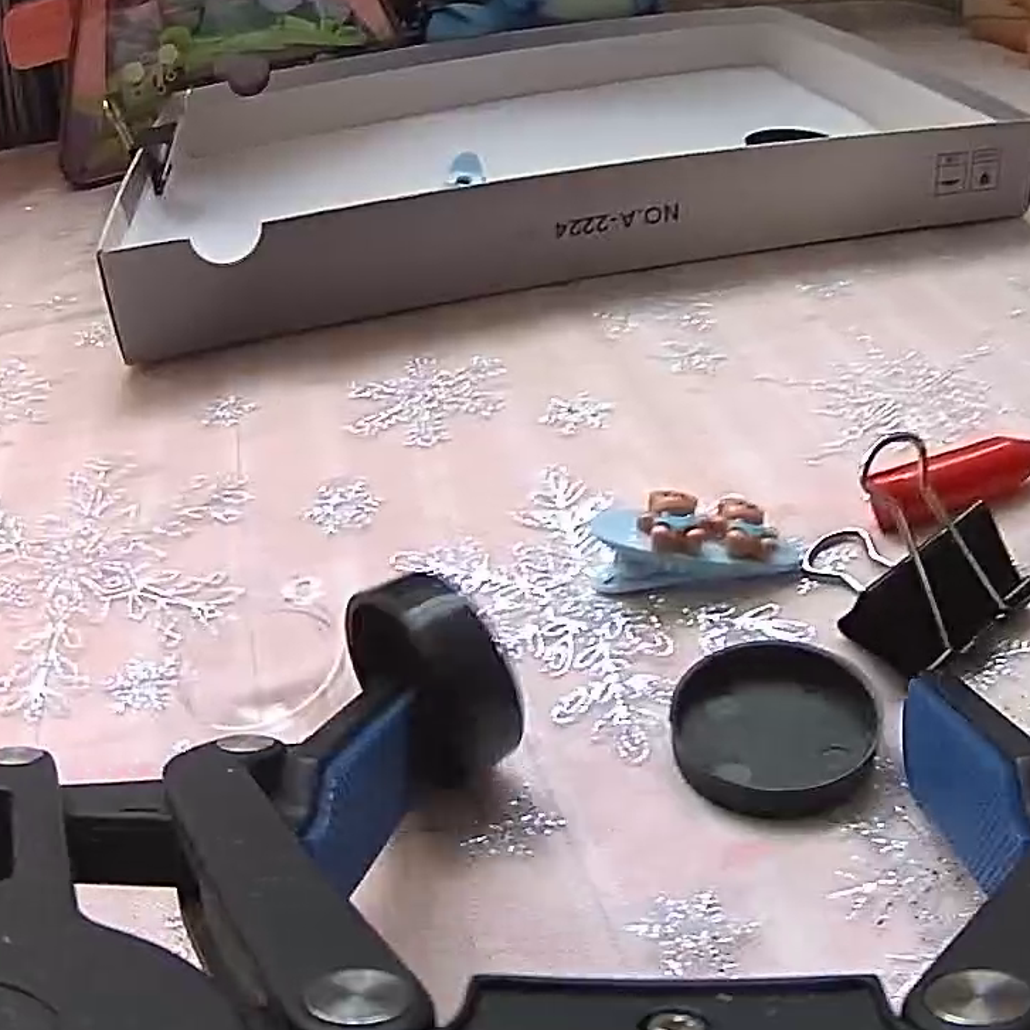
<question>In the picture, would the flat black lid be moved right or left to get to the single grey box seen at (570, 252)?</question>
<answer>left</answer>
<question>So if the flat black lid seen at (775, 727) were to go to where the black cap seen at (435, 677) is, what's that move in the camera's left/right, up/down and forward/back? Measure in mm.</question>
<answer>48 mm to the left; 14 mm up; 26 mm back</answer>
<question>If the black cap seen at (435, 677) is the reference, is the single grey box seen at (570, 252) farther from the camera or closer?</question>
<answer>farther</answer>
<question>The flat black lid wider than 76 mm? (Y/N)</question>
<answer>N</answer>
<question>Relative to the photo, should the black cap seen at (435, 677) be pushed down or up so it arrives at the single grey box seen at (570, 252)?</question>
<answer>up</answer>
